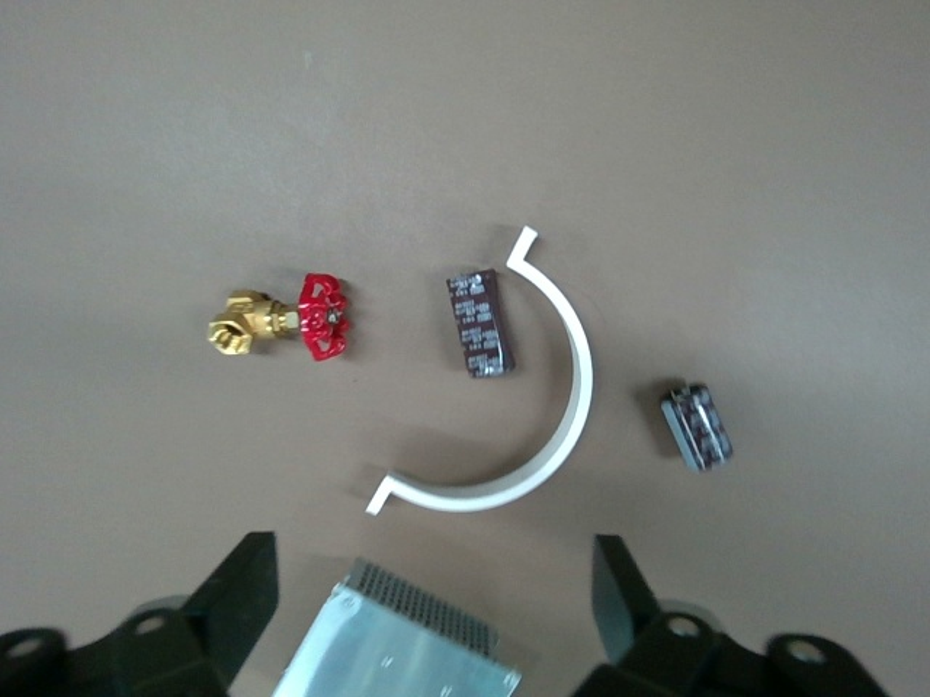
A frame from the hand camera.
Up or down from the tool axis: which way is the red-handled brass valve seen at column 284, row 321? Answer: up
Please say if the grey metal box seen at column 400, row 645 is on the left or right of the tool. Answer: left
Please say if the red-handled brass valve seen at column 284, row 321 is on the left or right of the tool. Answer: left
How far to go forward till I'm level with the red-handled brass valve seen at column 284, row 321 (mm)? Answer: approx. 170 mm
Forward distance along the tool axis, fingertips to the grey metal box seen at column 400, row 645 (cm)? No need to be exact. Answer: approx. 17 cm
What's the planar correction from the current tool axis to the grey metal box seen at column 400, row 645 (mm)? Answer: left: 33 mm and down: 134 mm
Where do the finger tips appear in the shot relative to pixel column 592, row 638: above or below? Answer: above
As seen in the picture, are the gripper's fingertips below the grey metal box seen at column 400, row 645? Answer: no
